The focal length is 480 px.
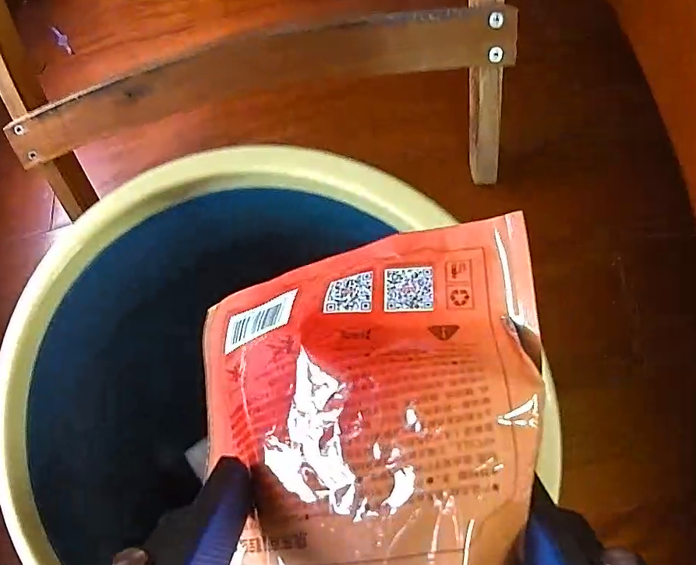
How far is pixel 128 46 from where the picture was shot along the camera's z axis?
0.524 meters

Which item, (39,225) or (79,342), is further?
(39,225)

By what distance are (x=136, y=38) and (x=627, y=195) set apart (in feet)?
2.005

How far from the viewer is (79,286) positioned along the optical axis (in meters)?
0.197

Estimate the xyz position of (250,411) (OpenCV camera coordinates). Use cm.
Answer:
(-2.7, 3.5, 12.6)

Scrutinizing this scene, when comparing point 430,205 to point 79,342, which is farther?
point 79,342

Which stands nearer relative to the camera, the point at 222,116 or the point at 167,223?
the point at 167,223

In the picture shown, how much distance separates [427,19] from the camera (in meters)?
0.292

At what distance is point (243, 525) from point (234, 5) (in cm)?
59.9

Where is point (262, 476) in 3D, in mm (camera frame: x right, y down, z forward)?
(-22, 49, 113)

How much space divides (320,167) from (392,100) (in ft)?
1.040

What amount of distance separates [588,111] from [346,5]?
0.301 metres

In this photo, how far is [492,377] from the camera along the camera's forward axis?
10.4 centimetres

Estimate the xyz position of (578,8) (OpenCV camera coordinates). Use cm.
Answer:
(27.5, -35.0, 47.0)

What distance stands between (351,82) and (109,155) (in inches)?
11.03

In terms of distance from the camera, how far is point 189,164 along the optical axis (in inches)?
7.16

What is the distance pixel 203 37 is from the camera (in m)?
0.512

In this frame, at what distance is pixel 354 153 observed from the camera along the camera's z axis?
44.7 centimetres

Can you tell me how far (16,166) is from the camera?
20.18 inches

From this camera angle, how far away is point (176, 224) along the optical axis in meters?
0.204

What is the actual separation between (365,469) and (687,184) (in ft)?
0.969

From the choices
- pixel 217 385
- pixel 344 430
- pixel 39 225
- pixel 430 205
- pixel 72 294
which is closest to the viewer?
pixel 344 430

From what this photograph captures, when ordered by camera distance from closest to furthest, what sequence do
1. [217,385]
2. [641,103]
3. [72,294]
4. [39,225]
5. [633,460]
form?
[217,385], [72,294], [633,460], [641,103], [39,225]
